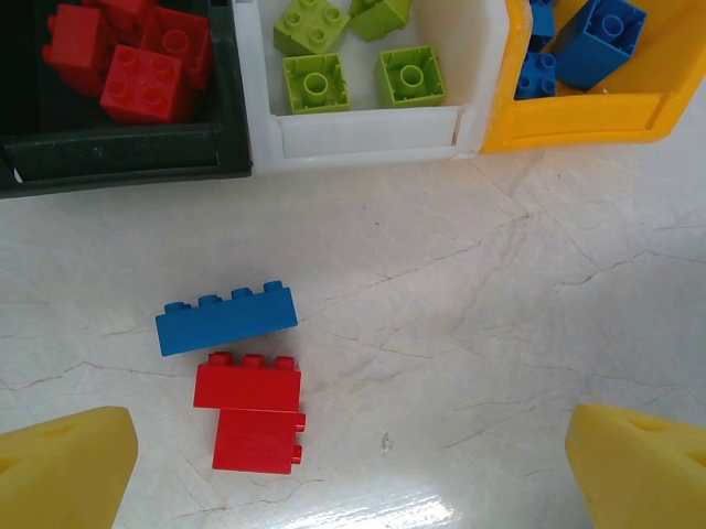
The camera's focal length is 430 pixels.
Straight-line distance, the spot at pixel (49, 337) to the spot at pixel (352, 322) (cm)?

About 15.7 centimetres.

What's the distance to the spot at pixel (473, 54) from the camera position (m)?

Close to 0.212 metres.

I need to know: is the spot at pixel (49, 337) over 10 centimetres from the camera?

yes

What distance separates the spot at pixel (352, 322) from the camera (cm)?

Roughly 24.1 centimetres.

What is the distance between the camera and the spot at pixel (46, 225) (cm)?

The depth is 22.6 centimetres.

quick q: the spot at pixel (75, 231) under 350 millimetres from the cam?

yes

